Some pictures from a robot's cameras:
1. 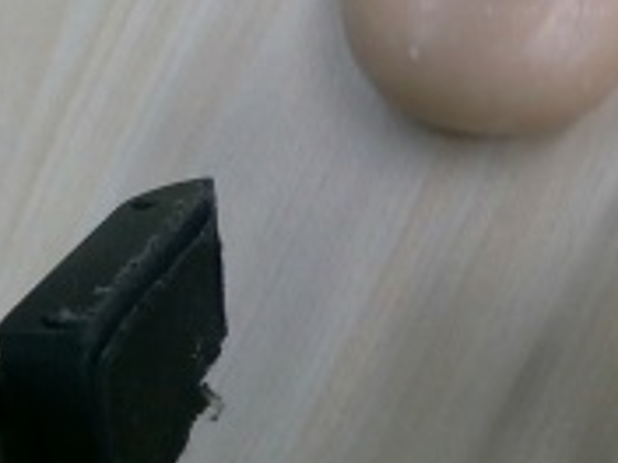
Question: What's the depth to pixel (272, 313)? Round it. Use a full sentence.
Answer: The estimated depth of pixel (272, 313) from the camera is 15 centimetres.

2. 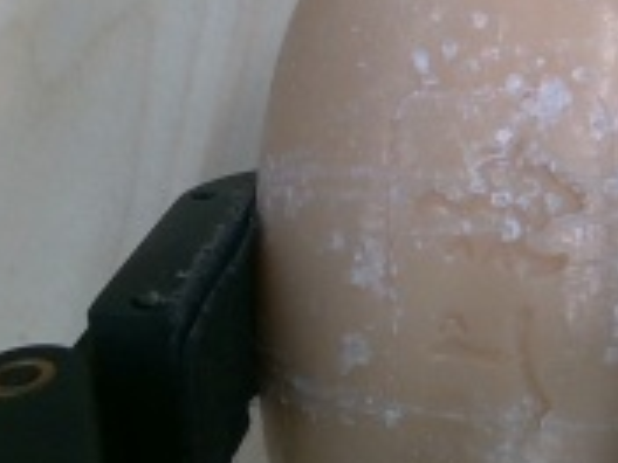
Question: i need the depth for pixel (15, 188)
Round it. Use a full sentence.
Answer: From the lens, pixel (15, 188) is about 15 centimetres away.

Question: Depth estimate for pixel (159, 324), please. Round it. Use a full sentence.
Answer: The picture puts pixel (159, 324) at a depth of 7 centimetres.

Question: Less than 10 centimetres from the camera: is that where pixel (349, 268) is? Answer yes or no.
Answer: yes

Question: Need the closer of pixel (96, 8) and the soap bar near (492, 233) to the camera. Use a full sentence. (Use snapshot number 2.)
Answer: Of pixel (96, 8) and the soap bar near (492, 233), the shallower in depth is the soap bar near (492, 233).

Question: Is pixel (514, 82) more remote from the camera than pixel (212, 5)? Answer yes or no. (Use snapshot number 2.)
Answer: no

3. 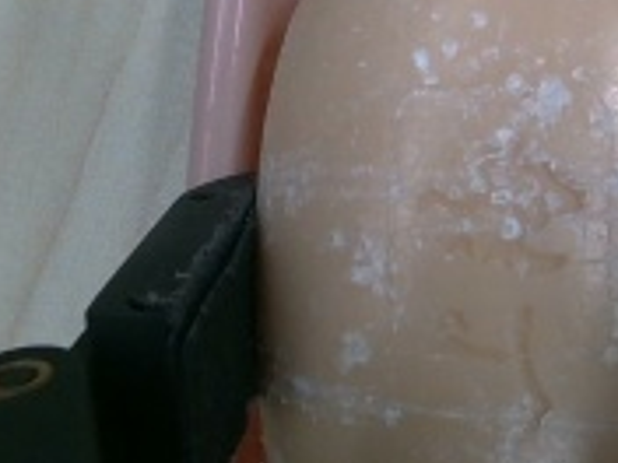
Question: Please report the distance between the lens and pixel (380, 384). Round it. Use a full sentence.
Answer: In this image, the depth of pixel (380, 384) is roughly 8 centimetres.

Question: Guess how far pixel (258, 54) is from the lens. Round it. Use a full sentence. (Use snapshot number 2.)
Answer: As far as I can tell, pixel (258, 54) is 14 centimetres from the camera.

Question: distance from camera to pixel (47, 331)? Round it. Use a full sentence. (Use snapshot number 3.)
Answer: Seen from the camera, pixel (47, 331) lies at a depth of 15 centimetres.

